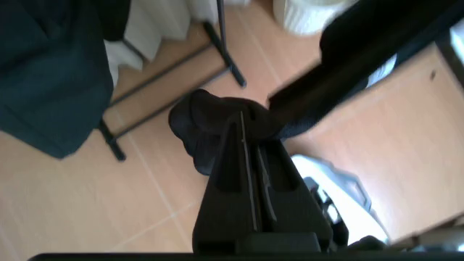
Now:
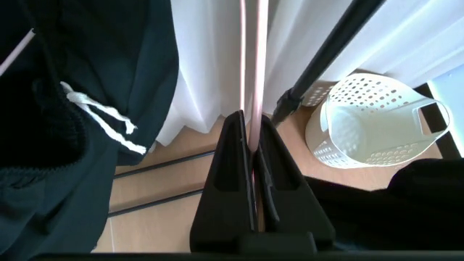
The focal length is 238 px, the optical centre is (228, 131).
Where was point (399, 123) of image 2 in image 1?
out of view
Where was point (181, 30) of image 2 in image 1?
out of view
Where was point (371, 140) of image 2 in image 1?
out of view
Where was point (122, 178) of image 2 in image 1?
[125, 100]
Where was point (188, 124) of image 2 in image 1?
[165, 33]
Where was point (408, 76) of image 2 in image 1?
out of view
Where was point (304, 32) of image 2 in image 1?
out of view
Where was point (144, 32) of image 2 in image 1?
out of view
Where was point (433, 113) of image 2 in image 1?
out of view
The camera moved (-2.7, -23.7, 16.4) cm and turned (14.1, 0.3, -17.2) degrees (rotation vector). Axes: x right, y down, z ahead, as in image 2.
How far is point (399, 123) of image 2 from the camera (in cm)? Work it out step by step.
In image 1: out of view, so can't triangulate
Depth by eye ~ 102.1 cm
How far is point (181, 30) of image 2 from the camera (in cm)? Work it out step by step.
In image 1: out of view, so can't triangulate
Depth by eye ~ 43.1 cm
